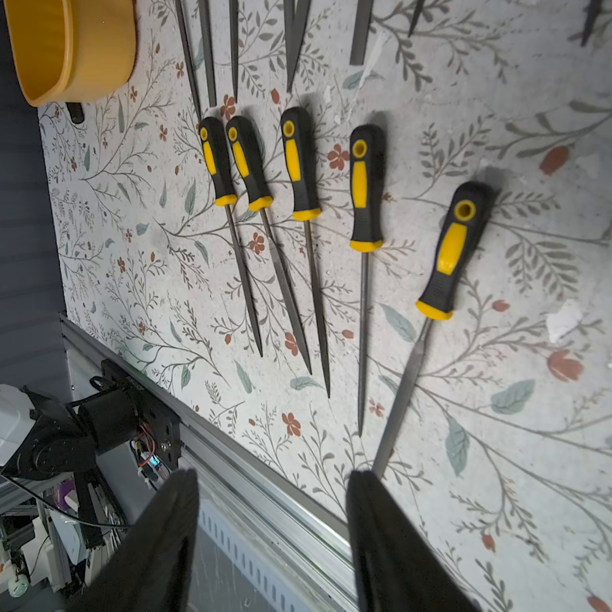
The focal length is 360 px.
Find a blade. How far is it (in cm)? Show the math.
Position in the image: (275, 249)
Opposite edges: (262, 209), (310, 373)
Apparent span = √((310 - 262)² + (373 - 209)²) = 171 px
True span ≈ 11.4 cm
Distance = focal length × true span / apparent span = 360 × 11.4 / 171 = 24.0 cm
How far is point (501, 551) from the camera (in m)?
0.188
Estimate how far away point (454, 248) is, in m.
0.165
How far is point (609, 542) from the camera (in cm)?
15.5
